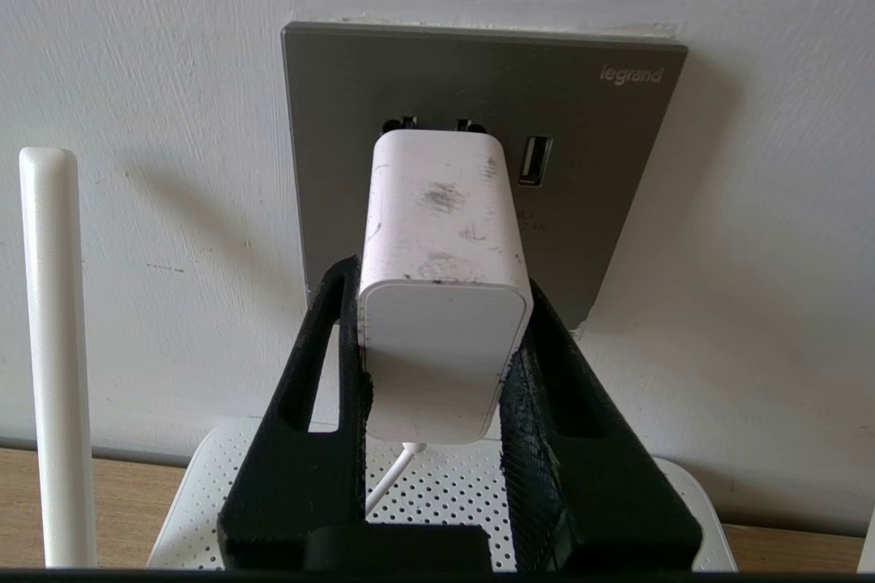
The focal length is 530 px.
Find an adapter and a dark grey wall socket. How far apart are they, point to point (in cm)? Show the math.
Adapter: pixel (445, 242), depth: about 9.7 cm
Dark grey wall socket: pixel (590, 203), depth: about 14.7 cm
Difference in the image plane: about 4.9 cm
Depth difference = 14.7 - 9.7 = 5.0 cm
Straight-line distance = sqrt(difference in the image plane^2 + depth difference^2) = sqrt(4.9^2 + 5.0^2) = 7.0 cm
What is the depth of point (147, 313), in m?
0.210
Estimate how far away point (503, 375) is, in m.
0.107
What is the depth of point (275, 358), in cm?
22.0
